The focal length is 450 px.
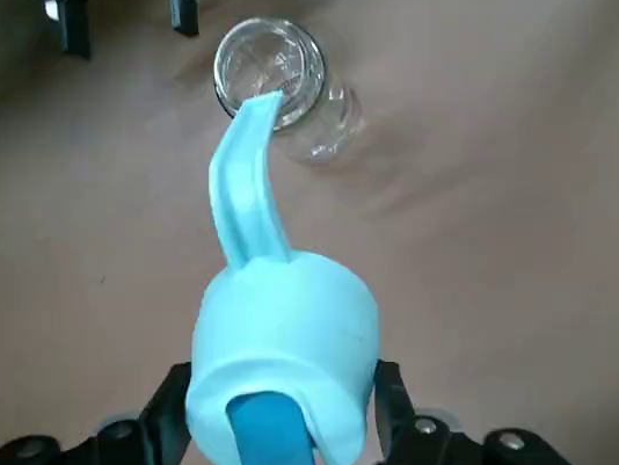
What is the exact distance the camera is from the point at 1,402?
49.0 centimetres

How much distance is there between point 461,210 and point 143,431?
0.342 meters

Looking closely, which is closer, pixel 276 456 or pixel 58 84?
pixel 276 456

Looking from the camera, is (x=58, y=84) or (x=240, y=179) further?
(x=58, y=84)

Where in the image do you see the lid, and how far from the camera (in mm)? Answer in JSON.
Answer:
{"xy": [282, 346], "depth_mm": 124}

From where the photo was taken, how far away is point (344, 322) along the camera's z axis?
14.1cm

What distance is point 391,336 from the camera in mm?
415

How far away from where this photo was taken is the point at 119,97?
0.438m

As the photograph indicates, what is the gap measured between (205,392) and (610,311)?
38.5 cm

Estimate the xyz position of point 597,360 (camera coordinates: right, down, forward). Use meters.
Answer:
(0.249, 0.110, 0.386)

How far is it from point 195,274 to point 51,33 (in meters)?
0.283

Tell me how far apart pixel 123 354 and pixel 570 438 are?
16.90 inches

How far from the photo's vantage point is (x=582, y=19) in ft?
1.196

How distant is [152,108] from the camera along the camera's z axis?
1.420 feet

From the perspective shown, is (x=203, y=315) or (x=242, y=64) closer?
(x=203, y=315)

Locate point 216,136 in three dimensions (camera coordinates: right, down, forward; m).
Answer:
(-0.089, -0.092, 0.425)

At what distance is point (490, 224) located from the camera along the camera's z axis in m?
0.392

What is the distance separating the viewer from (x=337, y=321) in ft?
0.455
